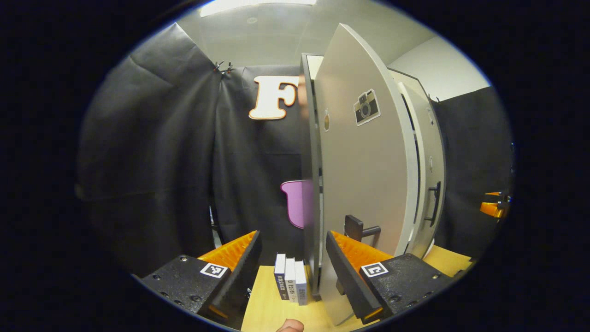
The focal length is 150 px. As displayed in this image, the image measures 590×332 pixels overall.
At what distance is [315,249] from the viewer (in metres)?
0.319

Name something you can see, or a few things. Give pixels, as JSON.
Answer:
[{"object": "books", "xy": [291, 285]}]

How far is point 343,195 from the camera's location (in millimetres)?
221

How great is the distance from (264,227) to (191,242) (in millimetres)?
377

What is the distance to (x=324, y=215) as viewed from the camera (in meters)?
0.311

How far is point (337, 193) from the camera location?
0.803 ft

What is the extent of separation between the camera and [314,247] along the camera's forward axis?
1.044ft

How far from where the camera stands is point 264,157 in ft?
2.194

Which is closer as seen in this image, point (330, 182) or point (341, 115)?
point (341, 115)

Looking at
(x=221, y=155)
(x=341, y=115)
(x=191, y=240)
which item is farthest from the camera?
(x=221, y=155)

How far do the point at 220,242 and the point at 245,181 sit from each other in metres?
0.388

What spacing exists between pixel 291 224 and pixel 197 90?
2.744ft

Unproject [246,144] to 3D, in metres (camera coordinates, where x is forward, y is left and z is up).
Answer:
(0.659, 0.221, 0.125)

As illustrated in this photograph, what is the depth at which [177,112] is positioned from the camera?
344 mm

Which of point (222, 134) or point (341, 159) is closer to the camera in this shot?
point (341, 159)

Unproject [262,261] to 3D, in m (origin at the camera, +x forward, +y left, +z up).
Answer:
(0.672, 0.177, -0.610)

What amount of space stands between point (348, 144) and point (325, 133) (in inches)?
4.04

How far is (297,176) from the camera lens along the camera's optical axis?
68.0 centimetres
